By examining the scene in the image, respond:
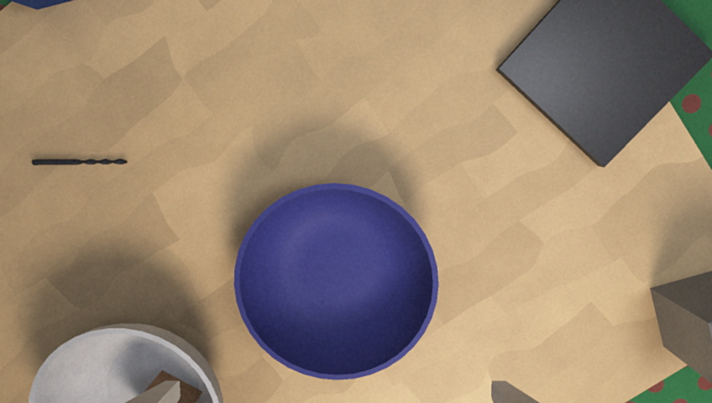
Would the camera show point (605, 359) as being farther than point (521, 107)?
Yes

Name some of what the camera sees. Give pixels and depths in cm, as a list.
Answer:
- tile (604, 69): 26.1 cm
- bowl (336, 281): 28.8 cm

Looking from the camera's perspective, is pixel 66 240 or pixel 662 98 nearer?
pixel 662 98

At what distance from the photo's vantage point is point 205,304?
296 mm

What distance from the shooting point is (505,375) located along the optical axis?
0.299m

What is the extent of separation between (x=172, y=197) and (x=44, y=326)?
11.7 cm

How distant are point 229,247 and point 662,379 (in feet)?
0.891

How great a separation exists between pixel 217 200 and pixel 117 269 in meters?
0.076

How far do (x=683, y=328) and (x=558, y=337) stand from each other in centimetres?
6.4

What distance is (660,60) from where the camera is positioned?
0.260 metres

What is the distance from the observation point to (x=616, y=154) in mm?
268

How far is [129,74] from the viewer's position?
276 mm

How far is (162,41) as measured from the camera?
0.272 m

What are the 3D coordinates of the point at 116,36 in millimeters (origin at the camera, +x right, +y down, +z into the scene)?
(-133, -92, 273)

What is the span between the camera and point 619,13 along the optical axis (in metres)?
0.256

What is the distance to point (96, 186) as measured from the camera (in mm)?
287

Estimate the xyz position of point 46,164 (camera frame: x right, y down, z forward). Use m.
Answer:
(-0.178, -0.021, 0.282)
